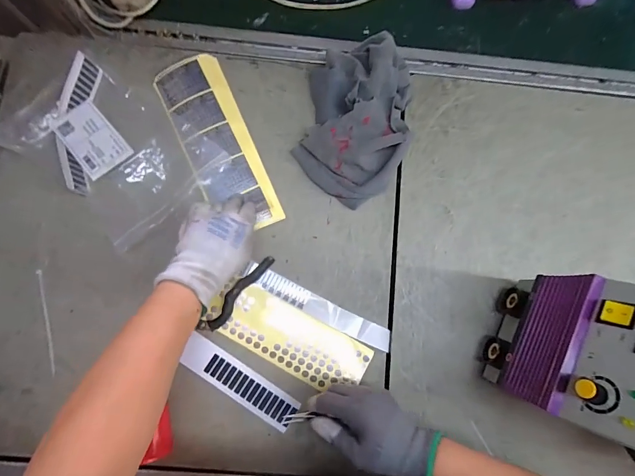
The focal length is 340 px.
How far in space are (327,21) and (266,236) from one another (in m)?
0.371

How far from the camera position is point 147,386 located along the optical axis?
282mm

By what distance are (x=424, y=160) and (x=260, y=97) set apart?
27.6 cm

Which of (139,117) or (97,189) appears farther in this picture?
(139,117)

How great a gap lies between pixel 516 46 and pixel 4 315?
0.885 m

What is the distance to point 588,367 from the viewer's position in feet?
1.057

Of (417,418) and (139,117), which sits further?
(139,117)

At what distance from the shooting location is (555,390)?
13.09 inches

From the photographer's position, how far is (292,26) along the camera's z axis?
21.81 inches

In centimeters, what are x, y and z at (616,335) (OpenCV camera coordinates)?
(27.9, 9.0, 31.3)

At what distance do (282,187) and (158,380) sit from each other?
301 millimetres

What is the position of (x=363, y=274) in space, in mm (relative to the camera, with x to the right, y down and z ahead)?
(67, 53, 492)

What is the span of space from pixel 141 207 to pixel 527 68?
2.128ft

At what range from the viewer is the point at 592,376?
0.315 metres

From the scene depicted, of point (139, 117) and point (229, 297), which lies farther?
point (139, 117)

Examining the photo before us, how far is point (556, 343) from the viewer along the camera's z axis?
13.97 inches

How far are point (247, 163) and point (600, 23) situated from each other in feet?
2.114

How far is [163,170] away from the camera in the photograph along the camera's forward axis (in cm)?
46.3

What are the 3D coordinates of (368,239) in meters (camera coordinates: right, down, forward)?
(0.076, 0.002, 0.497)

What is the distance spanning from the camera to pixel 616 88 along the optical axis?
55.9 centimetres

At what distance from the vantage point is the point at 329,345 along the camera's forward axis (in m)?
0.473
